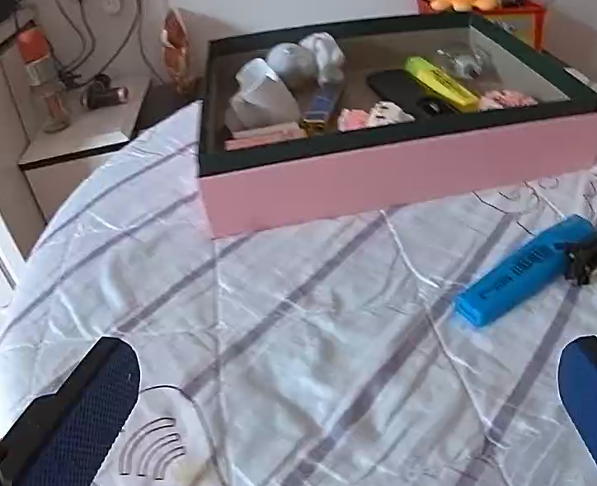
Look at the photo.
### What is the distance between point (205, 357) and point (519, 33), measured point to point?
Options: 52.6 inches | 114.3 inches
52.6 inches

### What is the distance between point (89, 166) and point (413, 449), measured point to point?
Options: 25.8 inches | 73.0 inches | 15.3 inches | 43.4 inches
43.4 inches

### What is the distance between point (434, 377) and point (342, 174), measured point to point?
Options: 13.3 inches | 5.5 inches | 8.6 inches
5.5 inches

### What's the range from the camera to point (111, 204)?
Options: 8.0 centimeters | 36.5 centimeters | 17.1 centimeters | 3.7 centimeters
36.5 centimeters

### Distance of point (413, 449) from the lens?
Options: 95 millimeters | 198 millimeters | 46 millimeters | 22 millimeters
198 millimeters

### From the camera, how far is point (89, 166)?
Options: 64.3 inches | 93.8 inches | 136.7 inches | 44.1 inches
44.1 inches

